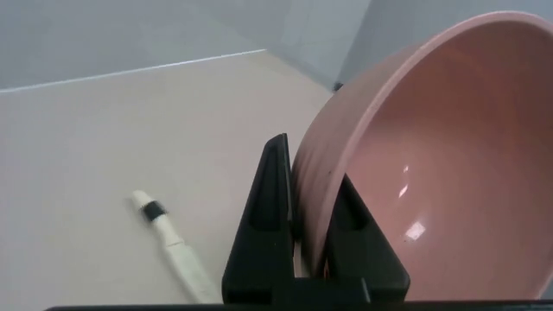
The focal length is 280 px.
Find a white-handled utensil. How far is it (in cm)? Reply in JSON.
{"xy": [173, 250], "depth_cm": 30.2}
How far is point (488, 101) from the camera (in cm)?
13.7
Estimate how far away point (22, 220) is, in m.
0.286
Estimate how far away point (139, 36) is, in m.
0.553
